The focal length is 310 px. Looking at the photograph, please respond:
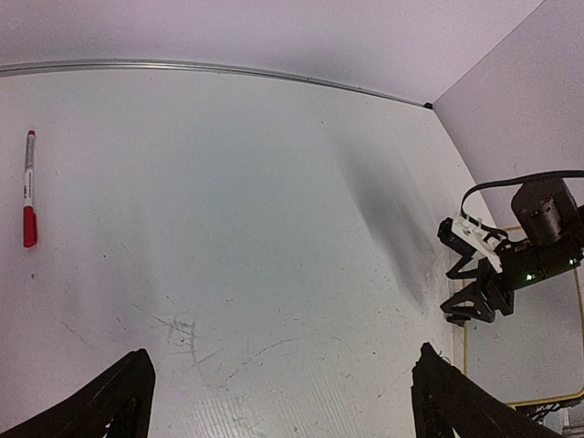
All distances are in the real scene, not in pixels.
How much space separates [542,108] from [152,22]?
2.758 feet

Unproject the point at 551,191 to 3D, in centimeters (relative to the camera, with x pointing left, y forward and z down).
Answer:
(-28.0, 24.1, -2.3)

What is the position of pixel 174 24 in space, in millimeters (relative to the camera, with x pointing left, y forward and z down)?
(164, 387, -284)

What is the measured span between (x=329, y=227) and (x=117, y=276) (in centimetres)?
26.8

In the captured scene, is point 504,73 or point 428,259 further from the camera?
point 504,73

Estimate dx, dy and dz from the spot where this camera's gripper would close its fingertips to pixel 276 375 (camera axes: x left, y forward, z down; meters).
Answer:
(0.009, 0.196, 0.115)

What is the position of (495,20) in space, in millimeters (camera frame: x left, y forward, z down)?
(-497, 516, -454)

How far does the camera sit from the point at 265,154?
1.369 ft

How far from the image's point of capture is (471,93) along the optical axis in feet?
2.33

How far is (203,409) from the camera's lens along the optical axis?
0.24 meters

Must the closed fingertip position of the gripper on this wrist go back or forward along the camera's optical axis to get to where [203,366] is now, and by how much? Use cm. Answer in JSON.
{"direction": "forward", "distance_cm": 17.0}

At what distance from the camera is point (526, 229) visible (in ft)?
0.88

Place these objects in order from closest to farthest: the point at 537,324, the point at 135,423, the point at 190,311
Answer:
the point at 135,423
the point at 190,311
the point at 537,324

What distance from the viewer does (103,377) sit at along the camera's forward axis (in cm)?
6.9

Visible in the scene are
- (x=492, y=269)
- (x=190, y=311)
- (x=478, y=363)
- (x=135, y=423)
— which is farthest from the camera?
(x=478, y=363)

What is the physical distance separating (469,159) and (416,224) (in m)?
0.41

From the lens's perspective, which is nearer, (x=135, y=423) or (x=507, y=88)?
(x=135, y=423)

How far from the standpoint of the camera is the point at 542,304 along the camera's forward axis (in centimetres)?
58.3

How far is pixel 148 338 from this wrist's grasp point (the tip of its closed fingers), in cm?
21.3

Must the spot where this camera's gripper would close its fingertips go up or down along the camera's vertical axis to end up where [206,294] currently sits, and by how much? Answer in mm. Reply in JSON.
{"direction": "down", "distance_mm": 29}

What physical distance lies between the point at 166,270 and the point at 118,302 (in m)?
0.06

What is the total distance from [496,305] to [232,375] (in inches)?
12.74

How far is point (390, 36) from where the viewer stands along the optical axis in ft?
1.75

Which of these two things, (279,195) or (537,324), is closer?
(279,195)

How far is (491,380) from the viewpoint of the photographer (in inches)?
16.79

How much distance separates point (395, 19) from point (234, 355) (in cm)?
61.0

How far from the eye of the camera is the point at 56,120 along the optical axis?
298 mm
